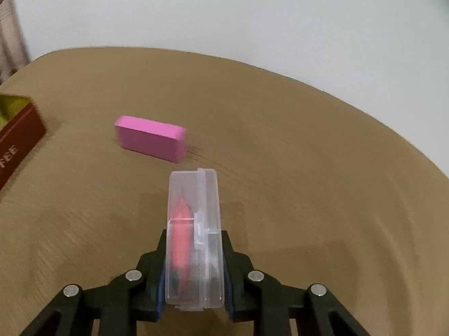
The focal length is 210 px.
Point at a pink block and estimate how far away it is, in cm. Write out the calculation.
Pixel: (150, 143)
Edges: (146, 154), (154, 120)
Size in the image = √((154 − 146)² + (154 − 120)²) = 35 px
Physical size ≈ 3.0 cm
Depth = focal length × physical size ÷ size in the image = 210 × 3.0 ÷ 35 = 18.0 cm
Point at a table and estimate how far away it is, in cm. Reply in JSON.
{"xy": [316, 166], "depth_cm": 17.5}
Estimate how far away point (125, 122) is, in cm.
16.6
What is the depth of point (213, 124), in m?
0.20
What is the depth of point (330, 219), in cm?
14.3
